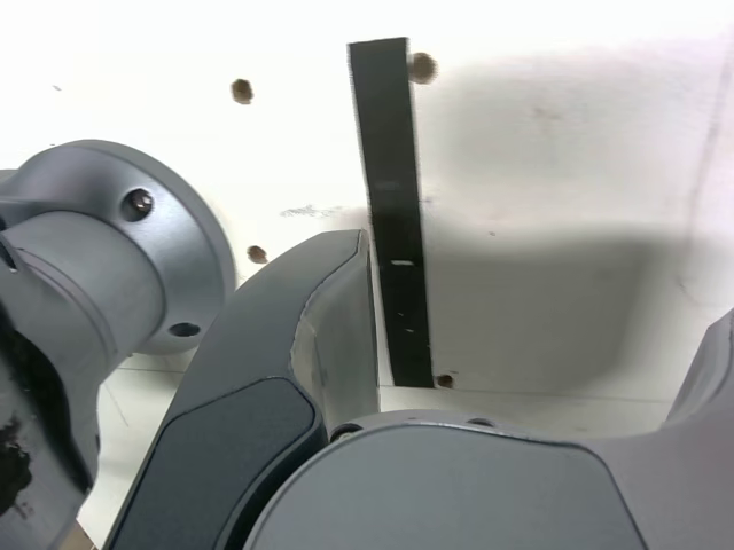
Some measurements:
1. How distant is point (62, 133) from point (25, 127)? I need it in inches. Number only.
0.7
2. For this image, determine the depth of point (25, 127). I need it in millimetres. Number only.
185
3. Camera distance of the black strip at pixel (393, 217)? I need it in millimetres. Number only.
172
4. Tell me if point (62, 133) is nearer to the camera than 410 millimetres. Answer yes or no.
Yes.
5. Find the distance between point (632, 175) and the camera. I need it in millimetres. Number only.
147
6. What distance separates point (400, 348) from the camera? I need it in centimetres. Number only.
20.4
